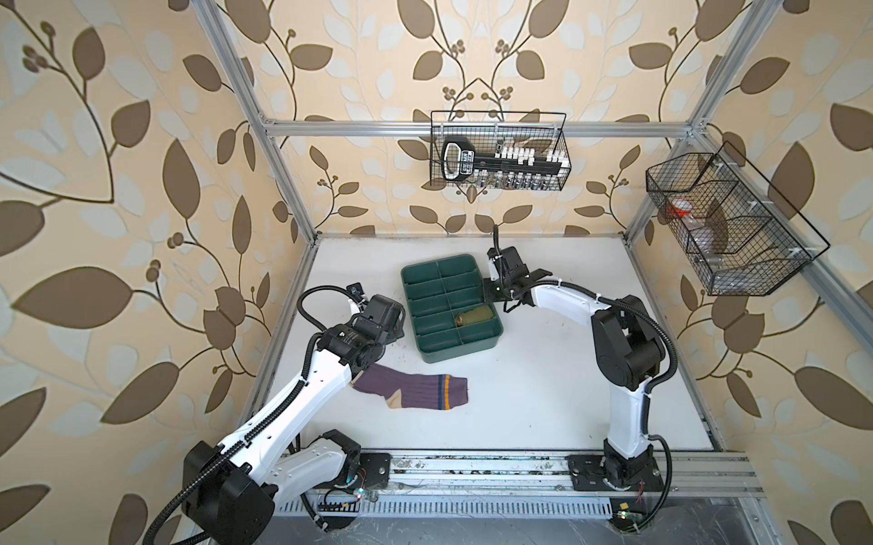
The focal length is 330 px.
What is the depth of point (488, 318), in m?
0.945
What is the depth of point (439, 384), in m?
0.873
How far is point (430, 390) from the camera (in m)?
0.860
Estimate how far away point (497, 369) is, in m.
0.918
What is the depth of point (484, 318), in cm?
94.1
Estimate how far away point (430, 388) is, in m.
0.864
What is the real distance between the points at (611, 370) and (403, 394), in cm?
51.3
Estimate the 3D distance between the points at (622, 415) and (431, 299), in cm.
54.3
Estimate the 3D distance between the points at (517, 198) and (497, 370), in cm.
57.6
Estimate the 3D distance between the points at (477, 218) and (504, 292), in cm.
49.4
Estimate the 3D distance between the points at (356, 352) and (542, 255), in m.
0.909
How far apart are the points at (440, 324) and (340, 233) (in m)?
0.563
